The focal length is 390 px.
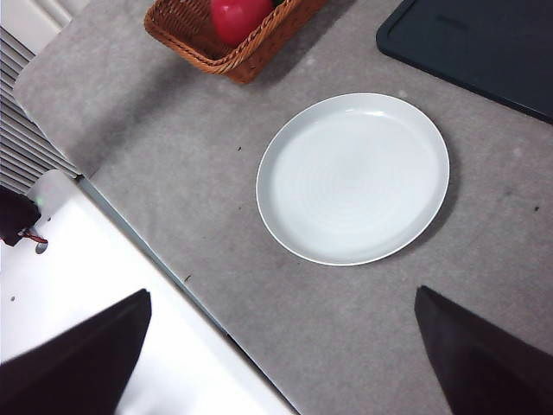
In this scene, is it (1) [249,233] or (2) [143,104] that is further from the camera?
(2) [143,104]

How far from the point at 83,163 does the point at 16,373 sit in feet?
1.72

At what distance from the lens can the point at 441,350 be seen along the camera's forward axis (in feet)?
0.34

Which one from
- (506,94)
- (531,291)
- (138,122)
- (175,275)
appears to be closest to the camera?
(531,291)

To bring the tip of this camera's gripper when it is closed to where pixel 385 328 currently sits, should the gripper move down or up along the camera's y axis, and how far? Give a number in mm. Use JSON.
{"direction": "down", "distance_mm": 72}

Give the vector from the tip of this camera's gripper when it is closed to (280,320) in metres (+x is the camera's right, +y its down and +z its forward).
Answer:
(-0.004, 0.075, 0.235)

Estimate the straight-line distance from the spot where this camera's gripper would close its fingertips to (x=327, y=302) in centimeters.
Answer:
23.7

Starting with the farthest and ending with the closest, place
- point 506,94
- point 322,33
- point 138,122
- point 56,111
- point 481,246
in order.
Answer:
1. point 56,111
2. point 138,122
3. point 322,33
4. point 506,94
5. point 481,246

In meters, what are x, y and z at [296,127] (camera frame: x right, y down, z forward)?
(0.015, -0.086, 0.425)

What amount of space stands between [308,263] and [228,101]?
24.2 centimetres

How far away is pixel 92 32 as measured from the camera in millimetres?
665

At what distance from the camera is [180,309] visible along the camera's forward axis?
0.40m

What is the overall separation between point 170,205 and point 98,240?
0.10 meters

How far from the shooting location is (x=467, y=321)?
3.80 inches

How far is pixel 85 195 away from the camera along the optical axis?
20.23 inches

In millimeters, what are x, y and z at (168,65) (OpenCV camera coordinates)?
(-164, -203, 561)

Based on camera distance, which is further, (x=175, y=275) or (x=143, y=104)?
(x=143, y=104)

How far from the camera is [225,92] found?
1.643ft

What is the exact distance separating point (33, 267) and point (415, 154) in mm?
472

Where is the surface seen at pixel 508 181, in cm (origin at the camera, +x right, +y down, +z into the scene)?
(19.5, -2.2, 33.9)

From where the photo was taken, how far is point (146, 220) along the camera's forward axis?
0.46 m

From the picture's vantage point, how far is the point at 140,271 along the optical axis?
43.4 centimetres

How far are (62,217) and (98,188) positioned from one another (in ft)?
0.20

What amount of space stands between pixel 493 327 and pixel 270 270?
0.30 m

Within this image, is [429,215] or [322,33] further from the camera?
[322,33]

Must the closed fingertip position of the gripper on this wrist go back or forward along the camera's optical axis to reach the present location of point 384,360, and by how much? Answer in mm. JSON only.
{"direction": "forward", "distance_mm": 194}

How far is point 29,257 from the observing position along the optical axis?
0.50m
